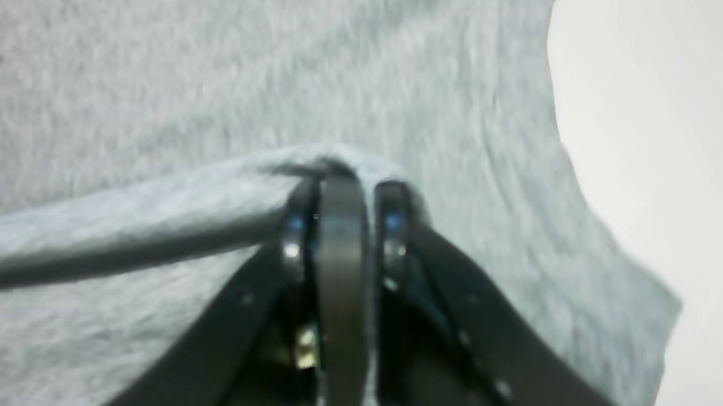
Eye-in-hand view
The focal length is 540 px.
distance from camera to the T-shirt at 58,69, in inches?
The depth is 8.7 in.
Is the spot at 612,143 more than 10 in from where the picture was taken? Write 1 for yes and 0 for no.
0
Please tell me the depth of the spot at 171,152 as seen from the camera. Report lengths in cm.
It's roughly 20.0 cm from the lens.
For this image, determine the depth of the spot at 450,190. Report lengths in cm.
The depth is 17.7 cm.
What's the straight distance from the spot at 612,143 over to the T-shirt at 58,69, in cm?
I get 20.6 cm.
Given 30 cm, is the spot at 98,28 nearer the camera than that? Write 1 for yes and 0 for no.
1
